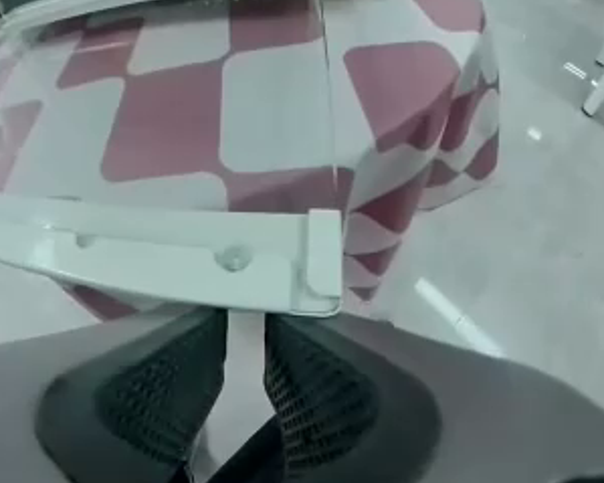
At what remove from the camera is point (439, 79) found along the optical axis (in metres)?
0.149

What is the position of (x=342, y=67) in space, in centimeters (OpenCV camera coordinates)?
(2.6, -9.5, 15.1)

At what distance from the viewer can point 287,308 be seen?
97 millimetres

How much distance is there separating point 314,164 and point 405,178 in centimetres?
8.5

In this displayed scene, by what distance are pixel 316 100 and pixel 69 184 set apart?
5.45 inches

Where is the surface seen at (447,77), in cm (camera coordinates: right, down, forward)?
(8.6, -8.6, 15.0)

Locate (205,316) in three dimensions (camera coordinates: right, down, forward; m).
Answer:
(-0.030, 0.025, 0.097)

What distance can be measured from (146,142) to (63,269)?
77 millimetres

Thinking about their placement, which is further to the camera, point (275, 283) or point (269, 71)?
point (269, 71)

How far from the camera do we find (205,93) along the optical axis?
14.6 centimetres

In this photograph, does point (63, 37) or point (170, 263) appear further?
point (63, 37)

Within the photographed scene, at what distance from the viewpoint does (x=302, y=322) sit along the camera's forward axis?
3.83 inches

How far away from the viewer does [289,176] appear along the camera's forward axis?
130 millimetres

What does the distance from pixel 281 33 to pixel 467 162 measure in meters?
0.259

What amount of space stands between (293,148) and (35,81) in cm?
22.0

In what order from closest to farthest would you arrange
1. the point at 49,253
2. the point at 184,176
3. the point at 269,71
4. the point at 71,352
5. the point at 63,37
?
the point at 71,352 → the point at 49,253 → the point at 184,176 → the point at 269,71 → the point at 63,37

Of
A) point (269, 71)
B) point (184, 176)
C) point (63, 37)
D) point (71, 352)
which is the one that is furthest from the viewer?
point (63, 37)

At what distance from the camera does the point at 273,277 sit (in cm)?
9.9

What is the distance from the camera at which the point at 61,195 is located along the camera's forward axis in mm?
127

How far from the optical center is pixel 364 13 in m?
0.169

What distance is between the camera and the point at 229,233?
0.103 metres

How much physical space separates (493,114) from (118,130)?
347 mm

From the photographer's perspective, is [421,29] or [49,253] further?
[421,29]
